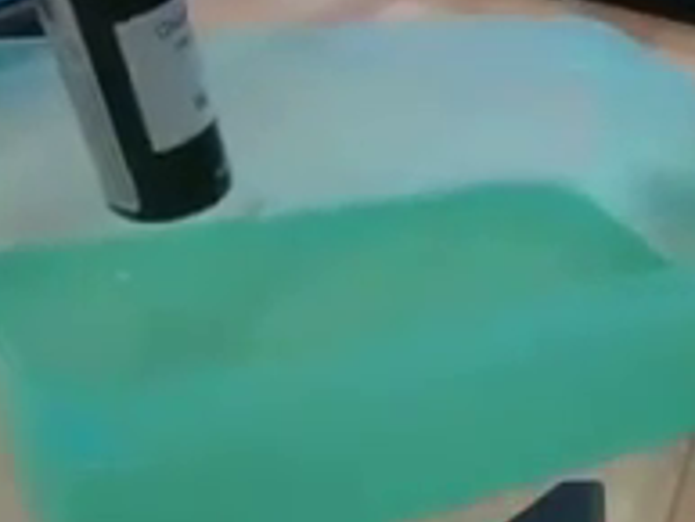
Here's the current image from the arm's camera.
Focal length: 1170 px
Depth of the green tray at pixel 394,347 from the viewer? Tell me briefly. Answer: That's 10.8 inches.
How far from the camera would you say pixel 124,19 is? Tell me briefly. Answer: 12.3 inches.
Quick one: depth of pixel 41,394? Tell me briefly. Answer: Depth: 10.0 inches.
